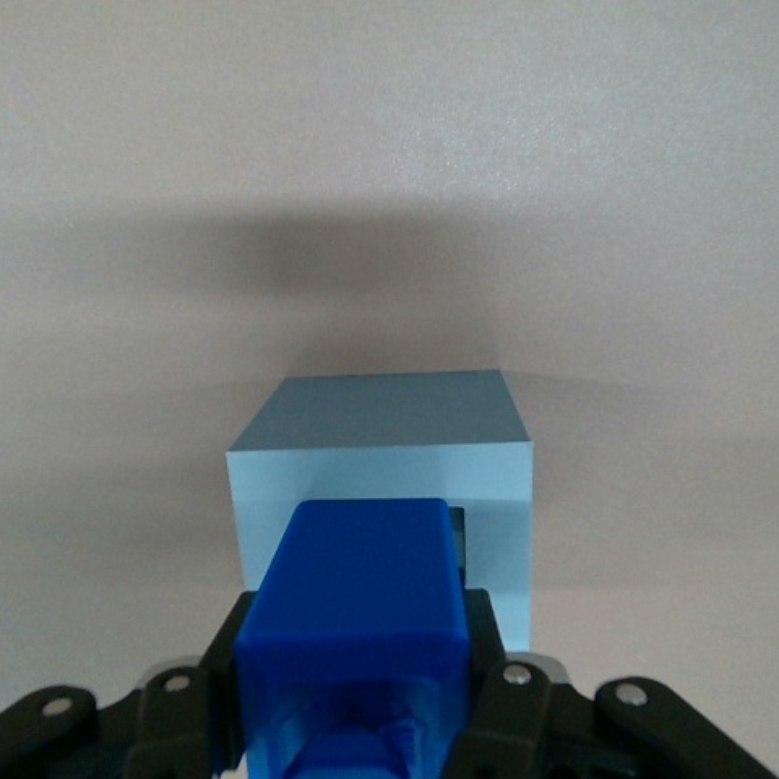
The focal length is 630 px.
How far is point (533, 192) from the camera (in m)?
0.234
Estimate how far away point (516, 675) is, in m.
0.104
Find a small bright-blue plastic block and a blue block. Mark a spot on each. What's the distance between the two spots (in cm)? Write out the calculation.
Small bright-blue plastic block: at (352, 645), depth: about 11.2 cm
Blue block: at (398, 434), depth: about 19.2 cm
Offset in the image plane: about 3.3 cm
Depth offset = 19.2 - 11.2 = 8.0 cm
Total distance = sqrt(offset in the image plane^2 + depth offset^2) = sqrt(3.3^2 + 8.0^2) = 8.7 cm
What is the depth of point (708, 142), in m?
0.227
